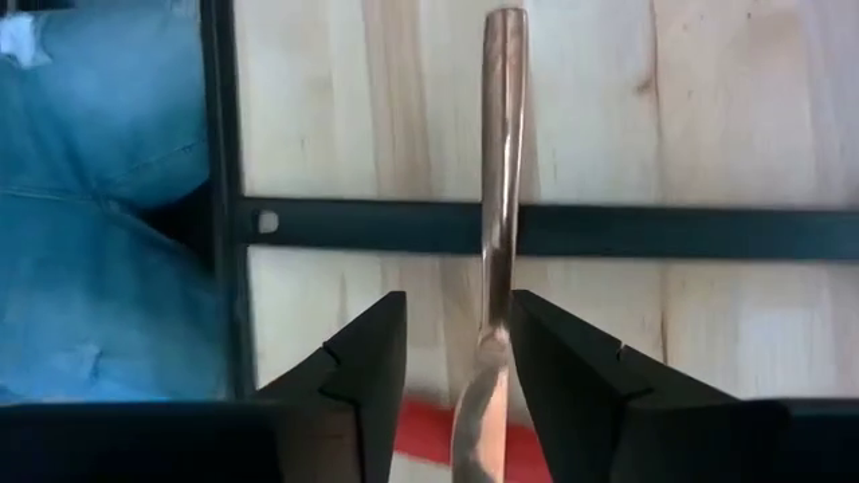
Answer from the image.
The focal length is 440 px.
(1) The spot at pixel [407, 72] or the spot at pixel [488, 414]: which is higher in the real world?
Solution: the spot at pixel [488, 414]
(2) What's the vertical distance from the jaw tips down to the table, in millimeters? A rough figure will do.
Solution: 70 mm
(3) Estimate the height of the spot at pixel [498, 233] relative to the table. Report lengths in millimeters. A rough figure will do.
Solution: 21 mm
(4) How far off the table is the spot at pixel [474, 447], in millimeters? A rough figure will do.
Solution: 24 mm
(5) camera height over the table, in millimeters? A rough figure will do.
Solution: 177 mm
